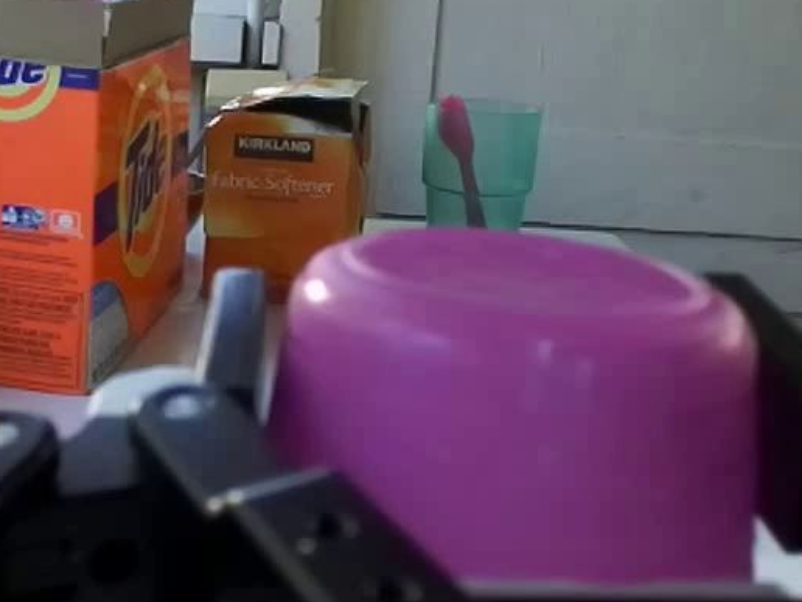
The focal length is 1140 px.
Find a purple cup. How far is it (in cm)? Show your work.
Pixel: (518, 422)
Endpoints: (279, 398), (757, 414)
Apparent size = sqrt((757 - 279)**2 + (414 - 398)**2) = 478 px
Physical size ~ 5.4 cm
Depth = focal length * physical size / apparent size = 1140 * 5.4 / 478 = 12.9 cm
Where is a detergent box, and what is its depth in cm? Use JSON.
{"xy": [13, 241], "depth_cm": 61.5}
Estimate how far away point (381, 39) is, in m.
1.254
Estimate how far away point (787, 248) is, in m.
1.275
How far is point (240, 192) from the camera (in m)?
0.799
